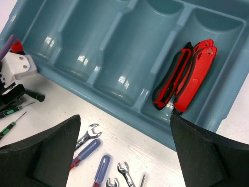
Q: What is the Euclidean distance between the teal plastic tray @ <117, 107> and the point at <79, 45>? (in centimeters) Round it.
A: Around 22cm.
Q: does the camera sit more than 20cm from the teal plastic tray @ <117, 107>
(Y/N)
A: Y.
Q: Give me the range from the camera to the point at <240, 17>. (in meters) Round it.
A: Around 0.29m.
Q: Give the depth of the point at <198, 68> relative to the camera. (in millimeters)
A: Around 301mm.
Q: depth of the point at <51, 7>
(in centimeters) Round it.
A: Around 42cm.
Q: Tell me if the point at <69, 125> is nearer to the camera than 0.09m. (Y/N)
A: N.
